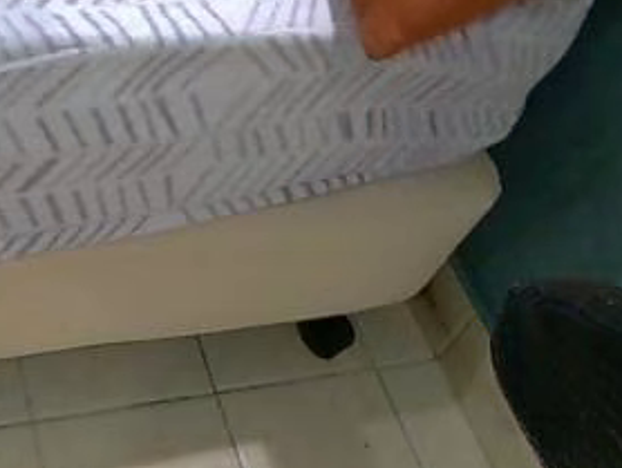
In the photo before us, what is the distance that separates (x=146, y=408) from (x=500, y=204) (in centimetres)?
40.3

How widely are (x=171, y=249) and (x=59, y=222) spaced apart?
11.0 centimetres

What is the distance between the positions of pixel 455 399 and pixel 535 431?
0.94 meters

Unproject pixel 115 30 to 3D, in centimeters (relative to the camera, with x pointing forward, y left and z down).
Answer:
(52.7, 11.6, -12.0)

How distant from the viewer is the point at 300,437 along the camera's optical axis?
0.92 metres

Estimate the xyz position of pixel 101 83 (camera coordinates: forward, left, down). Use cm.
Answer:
(53.7, 12.6, -9.0)

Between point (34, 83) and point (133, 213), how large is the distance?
0.14 metres

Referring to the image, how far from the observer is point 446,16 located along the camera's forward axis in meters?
0.55

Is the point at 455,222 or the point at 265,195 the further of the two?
the point at 455,222

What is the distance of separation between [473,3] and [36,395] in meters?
0.54

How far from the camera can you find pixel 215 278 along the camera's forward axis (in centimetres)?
75.8

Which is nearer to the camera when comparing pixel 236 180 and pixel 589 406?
pixel 589 406

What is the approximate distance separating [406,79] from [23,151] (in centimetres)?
27.3

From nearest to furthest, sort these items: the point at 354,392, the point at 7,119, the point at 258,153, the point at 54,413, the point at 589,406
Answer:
the point at 589,406 < the point at 7,119 < the point at 258,153 < the point at 54,413 < the point at 354,392

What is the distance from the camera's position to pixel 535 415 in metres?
0.10

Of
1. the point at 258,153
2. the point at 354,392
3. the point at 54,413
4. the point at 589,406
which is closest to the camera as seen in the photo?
the point at 589,406

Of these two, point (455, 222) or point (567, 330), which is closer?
point (567, 330)

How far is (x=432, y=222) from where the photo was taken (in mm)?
841

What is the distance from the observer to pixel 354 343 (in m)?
1.01

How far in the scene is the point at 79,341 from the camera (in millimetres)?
764

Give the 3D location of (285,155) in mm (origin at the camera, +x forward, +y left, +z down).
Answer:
(659, 20, -56)

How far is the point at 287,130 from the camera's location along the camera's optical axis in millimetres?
642

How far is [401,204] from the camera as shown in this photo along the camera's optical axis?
79.0cm
